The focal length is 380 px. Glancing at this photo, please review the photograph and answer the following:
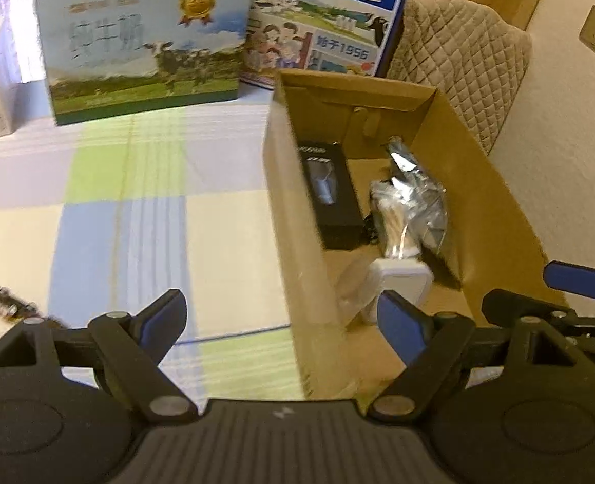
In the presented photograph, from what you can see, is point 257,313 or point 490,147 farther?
point 490,147

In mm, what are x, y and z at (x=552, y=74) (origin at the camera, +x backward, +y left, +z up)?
(-674, -584, 362)

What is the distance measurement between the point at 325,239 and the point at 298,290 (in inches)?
3.86

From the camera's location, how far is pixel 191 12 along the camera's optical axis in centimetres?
40.7

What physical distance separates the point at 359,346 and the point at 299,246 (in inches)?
4.97

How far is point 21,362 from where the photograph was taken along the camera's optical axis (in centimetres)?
7.4

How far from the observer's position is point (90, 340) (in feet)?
0.27

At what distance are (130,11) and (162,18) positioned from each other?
0.144ft

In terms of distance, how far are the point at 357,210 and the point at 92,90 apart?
0.38 metres

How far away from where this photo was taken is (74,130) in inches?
17.95

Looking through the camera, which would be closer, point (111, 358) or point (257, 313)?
point (111, 358)

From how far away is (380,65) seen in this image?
513mm

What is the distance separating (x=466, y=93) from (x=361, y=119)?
0.42m

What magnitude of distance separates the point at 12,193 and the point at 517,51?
975mm

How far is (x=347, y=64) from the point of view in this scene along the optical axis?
524 mm

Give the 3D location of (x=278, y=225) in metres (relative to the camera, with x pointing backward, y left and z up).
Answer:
(-0.403, 0.020, 0.017)

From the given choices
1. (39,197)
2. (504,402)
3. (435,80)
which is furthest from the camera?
(435,80)

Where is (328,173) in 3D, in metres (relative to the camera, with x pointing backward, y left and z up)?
(-0.435, -0.036, 0.077)

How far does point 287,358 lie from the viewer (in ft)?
1.15

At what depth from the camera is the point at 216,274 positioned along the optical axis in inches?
15.16

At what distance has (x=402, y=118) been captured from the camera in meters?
0.48

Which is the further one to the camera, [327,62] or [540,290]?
[327,62]

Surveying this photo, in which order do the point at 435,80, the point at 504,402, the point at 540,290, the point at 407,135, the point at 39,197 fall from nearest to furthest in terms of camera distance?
the point at 504,402, the point at 540,290, the point at 39,197, the point at 407,135, the point at 435,80
